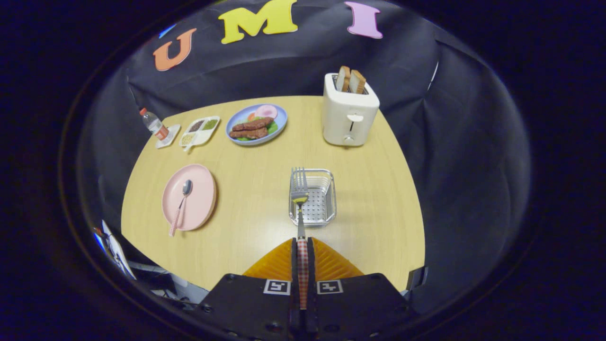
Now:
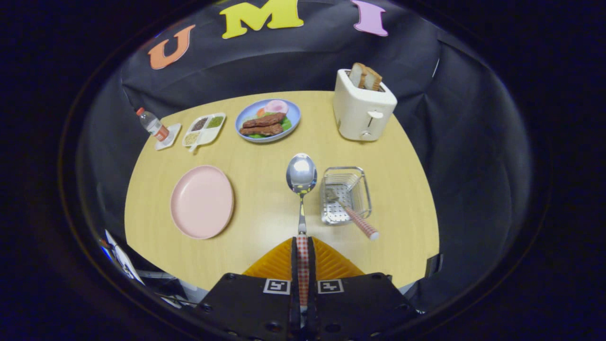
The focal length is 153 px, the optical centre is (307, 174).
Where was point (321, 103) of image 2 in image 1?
[310, 108]
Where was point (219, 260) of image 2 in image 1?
[199, 251]
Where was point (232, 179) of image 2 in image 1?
[218, 178]
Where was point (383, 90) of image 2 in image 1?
[367, 92]
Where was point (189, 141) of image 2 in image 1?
[185, 142]
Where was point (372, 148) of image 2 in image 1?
[356, 154]
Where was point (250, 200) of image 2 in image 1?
[230, 198]
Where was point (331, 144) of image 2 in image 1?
[314, 148]
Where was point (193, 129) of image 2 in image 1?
[190, 130]
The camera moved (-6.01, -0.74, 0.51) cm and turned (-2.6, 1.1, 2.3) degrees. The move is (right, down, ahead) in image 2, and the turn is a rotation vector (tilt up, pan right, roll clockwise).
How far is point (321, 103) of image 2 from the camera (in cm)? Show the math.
In image 1: (310, 108)
Lens distortion: too large to triangulate
Depth ≈ 51.2 cm
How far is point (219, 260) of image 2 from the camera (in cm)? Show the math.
In image 1: (199, 251)
Lens distortion: too large to triangulate
Depth ≈ 25.0 cm
